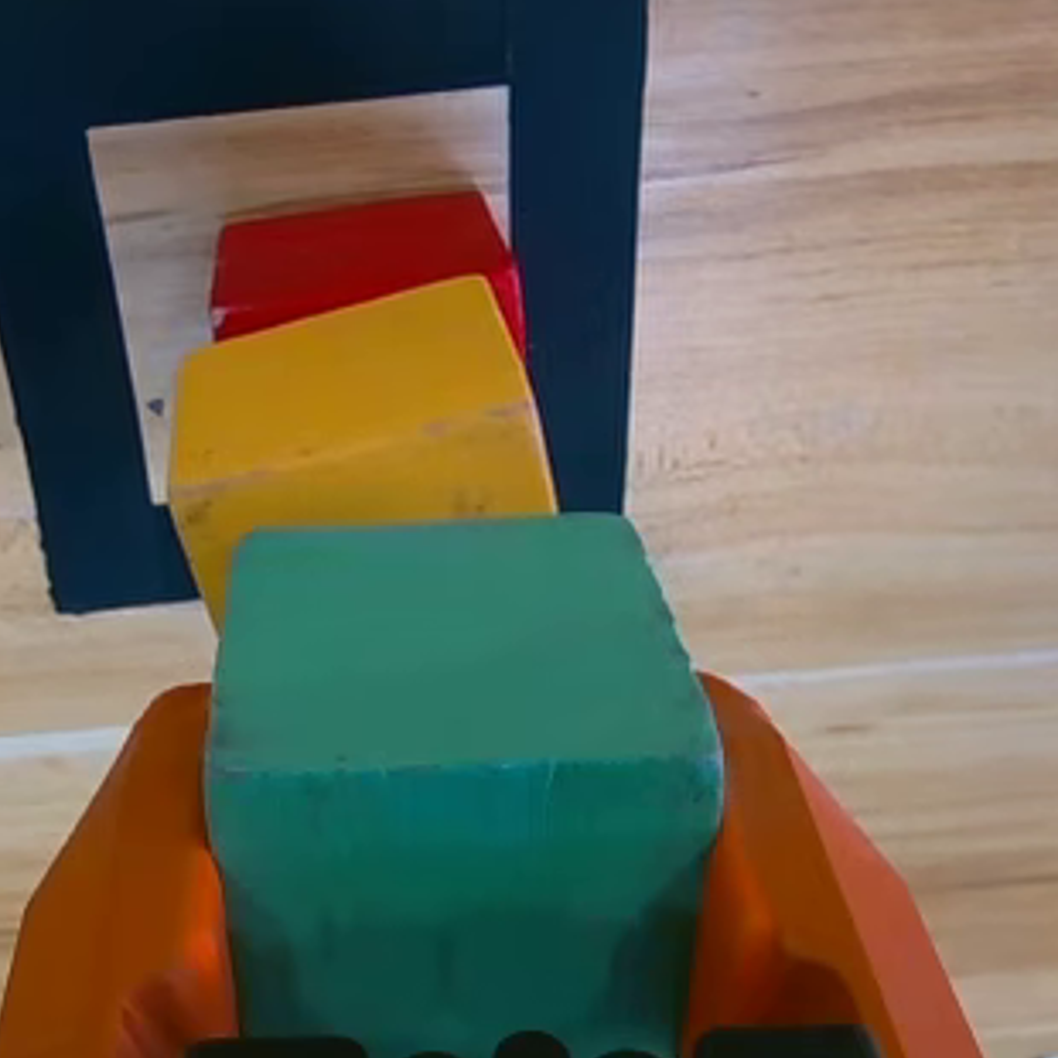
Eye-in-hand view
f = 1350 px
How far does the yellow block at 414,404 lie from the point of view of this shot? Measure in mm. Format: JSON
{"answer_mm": 144}
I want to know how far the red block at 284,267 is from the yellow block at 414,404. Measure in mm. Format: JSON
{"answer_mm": 52}
